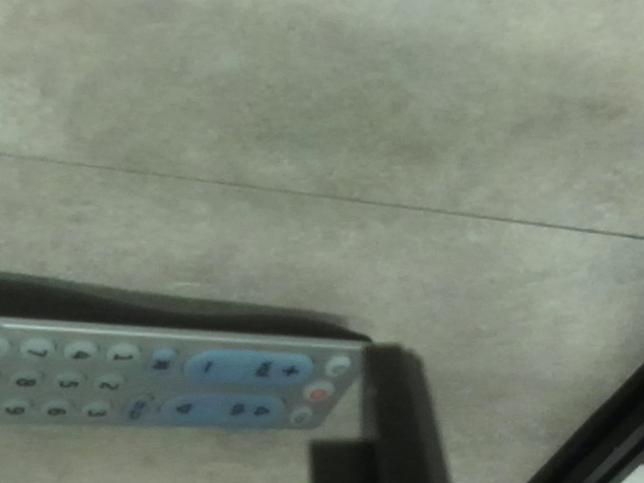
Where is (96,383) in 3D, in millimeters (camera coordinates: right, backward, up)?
(-65, -325, -41)

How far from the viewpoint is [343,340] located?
345 millimetres

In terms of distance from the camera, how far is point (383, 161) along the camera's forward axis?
31.2 cm

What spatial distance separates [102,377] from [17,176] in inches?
2.53

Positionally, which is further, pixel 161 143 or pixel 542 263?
pixel 542 263

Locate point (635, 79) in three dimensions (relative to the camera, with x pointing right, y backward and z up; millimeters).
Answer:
(82, -305, 42)

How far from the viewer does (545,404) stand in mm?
425

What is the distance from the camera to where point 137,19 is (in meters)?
0.264

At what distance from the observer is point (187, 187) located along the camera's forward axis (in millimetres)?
307

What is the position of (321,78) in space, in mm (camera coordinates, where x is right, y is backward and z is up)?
(0, -286, 40)

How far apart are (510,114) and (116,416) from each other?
145 mm

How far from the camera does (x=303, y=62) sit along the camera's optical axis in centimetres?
28.2

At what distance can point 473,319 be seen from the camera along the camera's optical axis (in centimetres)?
37.5

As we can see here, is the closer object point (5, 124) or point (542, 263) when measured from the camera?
point (5, 124)

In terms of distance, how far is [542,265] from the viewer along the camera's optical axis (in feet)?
1.179

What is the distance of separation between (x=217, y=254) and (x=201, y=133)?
0.158 feet

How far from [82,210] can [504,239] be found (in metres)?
0.126

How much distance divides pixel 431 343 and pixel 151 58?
6.09 inches

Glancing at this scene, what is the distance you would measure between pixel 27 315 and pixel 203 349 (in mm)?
51

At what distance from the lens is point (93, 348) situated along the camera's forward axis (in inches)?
12.33
